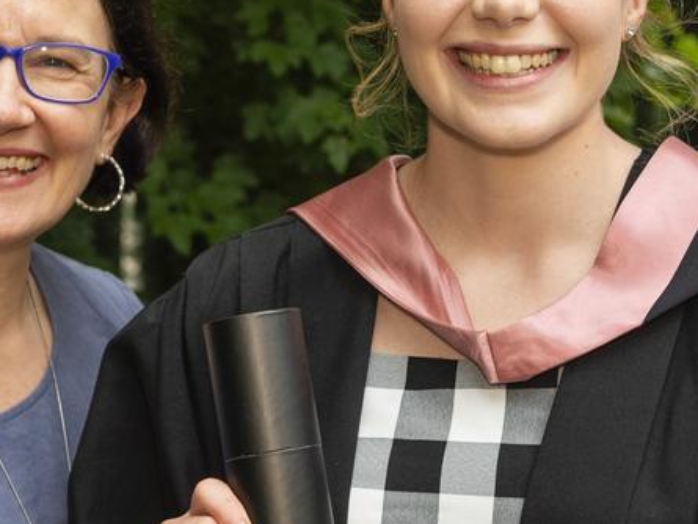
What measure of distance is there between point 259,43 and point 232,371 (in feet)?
8.55

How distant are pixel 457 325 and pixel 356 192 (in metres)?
0.31

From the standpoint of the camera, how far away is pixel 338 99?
4.54 m

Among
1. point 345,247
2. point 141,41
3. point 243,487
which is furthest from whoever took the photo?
point 141,41

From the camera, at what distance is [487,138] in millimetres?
2194

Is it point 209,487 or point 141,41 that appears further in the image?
point 141,41

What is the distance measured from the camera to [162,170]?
4.62 metres

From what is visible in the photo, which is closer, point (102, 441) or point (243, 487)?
point (243, 487)

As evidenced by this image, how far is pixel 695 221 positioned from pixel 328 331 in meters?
0.49

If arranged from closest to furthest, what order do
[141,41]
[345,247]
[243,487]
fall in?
[243,487]
[345,247]
[141,41]

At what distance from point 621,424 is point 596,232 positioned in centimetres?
28

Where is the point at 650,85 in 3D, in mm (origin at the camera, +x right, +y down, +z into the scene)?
(432, -253, 2552)

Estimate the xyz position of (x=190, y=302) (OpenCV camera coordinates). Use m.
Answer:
(-0.21, 0.05, 2.41)

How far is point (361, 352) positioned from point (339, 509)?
0.20m

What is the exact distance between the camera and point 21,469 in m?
2.76

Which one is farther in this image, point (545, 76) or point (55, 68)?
point (55, 68)

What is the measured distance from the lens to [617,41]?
7.35 feet

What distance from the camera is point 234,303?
2396 mm

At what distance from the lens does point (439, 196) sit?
2383 mm

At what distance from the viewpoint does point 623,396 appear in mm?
2145

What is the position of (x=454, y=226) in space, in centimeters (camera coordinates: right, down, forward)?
(14, -5, 236)

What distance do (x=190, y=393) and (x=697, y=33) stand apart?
12.6 ft

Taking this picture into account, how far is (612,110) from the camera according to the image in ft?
15.4
